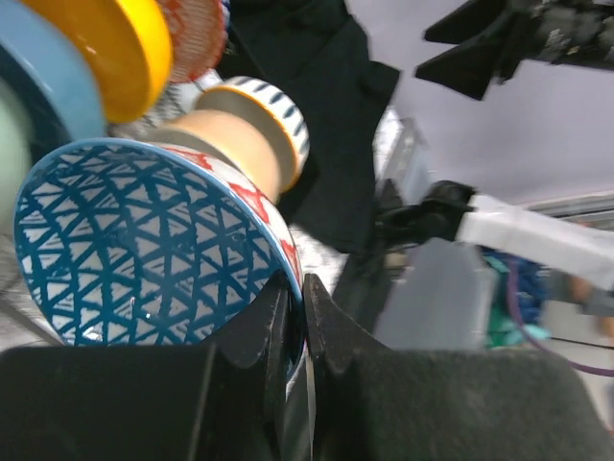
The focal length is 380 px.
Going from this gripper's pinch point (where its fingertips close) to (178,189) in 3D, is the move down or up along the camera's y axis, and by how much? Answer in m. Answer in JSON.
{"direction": "up", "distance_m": 0.036}

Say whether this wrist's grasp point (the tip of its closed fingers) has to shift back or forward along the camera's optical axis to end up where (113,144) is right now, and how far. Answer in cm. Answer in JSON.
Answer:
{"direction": "back", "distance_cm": 3.8}

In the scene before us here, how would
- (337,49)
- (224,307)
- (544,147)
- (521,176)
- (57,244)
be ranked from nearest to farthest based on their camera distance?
(57,244), (224,307), (337,49), (544,147), (521,176)

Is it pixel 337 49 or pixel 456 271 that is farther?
pixel 456 271

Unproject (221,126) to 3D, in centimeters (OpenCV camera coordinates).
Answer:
(-5.4, -7.5, 26.2)

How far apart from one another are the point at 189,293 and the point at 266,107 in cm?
17.5

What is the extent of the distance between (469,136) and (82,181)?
0.783 metres

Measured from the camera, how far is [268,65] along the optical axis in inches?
18.14

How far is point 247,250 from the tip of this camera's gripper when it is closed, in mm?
29

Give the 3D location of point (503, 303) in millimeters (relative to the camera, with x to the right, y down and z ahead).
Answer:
(628, 212, 1150)

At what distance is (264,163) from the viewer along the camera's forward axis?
275 mm

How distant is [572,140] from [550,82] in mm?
129

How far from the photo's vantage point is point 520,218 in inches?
19.66

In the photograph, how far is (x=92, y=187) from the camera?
0.145 metres

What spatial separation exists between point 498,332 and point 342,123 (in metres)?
0.884

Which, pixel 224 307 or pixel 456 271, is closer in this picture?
pixel 224 307

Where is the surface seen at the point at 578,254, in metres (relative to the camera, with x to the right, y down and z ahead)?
(0.350, 0.025, 0.467)

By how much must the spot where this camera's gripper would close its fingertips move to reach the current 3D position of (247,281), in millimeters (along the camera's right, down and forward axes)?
(-22, 4, 22)

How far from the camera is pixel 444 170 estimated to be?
33.44 inches

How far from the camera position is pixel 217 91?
11.90 inches

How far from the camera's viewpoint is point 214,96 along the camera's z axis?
30.4cm

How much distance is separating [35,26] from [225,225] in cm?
13.6

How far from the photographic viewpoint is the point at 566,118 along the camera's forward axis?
0.668m

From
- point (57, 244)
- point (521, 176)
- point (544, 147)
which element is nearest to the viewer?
point (57, 244)

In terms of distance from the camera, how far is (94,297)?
16.3 cm

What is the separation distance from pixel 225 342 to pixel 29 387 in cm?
5.0

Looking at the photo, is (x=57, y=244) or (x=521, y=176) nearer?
(x=57, y=244)
